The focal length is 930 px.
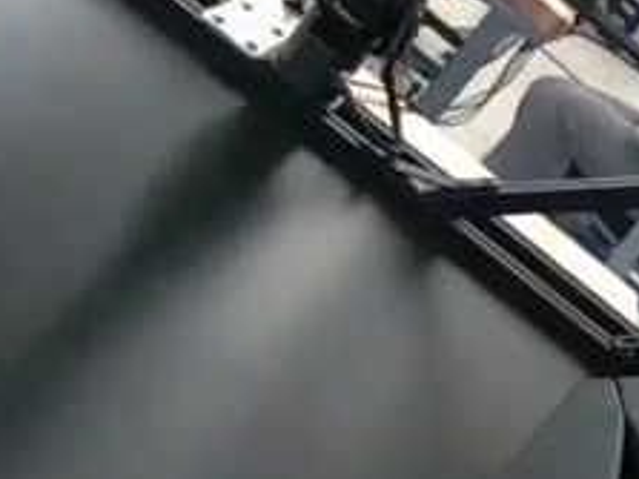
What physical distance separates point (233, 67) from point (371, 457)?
1.145 feet

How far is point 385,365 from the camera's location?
570mm

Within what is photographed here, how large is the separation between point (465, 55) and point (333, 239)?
1.462m

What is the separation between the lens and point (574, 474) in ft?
0.246

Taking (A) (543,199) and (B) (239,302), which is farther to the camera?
(A) (543,199)

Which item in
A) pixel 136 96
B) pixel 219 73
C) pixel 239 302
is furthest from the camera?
pixel 219 73

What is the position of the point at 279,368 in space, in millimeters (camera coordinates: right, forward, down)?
(-19, 517, 70)

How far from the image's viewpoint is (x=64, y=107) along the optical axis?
1.916ft

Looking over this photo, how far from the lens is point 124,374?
45.7 centimetres

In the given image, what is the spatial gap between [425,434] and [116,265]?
19.3cm

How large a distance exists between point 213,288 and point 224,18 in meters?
0.287

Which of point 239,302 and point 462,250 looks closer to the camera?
point 239,302

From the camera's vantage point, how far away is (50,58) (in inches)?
24.18

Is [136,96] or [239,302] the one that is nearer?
[239,302]

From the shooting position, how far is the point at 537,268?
2.526 feet

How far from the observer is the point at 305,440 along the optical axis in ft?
1.590

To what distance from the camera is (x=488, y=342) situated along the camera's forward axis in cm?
65.4

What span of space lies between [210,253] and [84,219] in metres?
0.070

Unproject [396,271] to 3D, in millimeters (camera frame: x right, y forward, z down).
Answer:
(56, 655, 22)

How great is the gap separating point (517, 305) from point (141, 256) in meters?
0.316

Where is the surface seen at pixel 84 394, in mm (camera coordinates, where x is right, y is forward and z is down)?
(-99, 437, 68)

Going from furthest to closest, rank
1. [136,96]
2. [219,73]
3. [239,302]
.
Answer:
[219,73]
[136,96]
[239,302]

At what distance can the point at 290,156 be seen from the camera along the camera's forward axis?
69.1 centimetres
